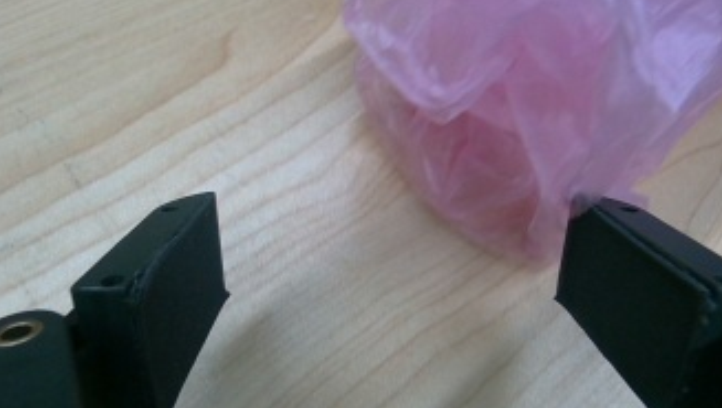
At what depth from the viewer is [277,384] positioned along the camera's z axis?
107 mm

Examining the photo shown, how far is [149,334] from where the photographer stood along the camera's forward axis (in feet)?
0.218

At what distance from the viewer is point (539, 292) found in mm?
122

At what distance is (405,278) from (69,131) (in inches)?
4.23

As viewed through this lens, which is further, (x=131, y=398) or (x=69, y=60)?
(x=69, y=60)

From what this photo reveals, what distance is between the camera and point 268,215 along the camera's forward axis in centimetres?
12.9

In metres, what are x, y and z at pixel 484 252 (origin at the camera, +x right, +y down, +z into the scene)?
(0.032, 0.012, 0.123)

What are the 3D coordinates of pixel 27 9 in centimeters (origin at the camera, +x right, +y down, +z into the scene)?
(-11.7, -6.8, 16.7)

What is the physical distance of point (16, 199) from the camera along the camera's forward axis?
0.128m

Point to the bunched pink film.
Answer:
(548, 93)

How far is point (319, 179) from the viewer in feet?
0.447

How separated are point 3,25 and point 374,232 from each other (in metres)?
0.147

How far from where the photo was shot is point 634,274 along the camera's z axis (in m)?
0.077

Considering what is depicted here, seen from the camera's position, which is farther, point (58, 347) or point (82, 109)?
point (82, 109)

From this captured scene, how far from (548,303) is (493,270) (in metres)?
0.016

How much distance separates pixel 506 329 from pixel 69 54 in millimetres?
159

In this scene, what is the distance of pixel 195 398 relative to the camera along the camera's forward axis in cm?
10.4

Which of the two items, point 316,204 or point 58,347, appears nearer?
point 58,347
